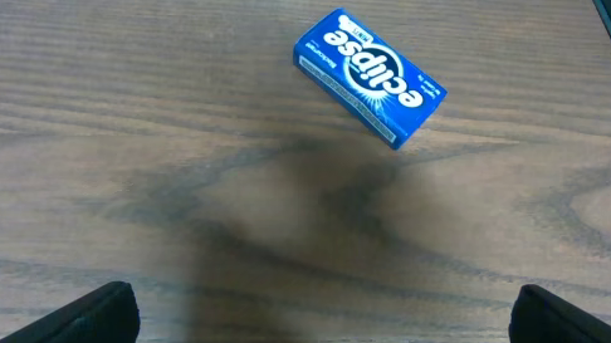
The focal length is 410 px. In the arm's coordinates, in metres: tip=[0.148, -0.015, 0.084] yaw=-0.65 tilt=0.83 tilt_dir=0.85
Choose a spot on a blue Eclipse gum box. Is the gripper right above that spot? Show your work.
Blue Eclipse gum box: at (371, 76)
Going straight down, the gripper lands at: (302, 313)
Error right in the image ≈ 0.032 m
Error up in the image ≈ 0.113 m
Image right, in the arm's axes = (cos(yaw), sin(yaw)) = (cos(-0.65), sin(-0.65)) = (0.796, -0.605)
Image up, in the arm's axes = (-sin(yaw), cos(yaw)) = (0.605, 0.796)
Move = error right × image right + error up × image up = 0.032 × (0.796, -0.605) + 0.113 × (0.605, 0.796) = (0.094, 0.071) m
Target = tip + move = (0.148, -0.015) + (0.094, 0.071) = (0.242, 0.056) m
Length of the move = √(0.094² + 0.071²) = 0.118 m
Lined up (within 0.02 m)? 0.118 ≥ 0.02, so no
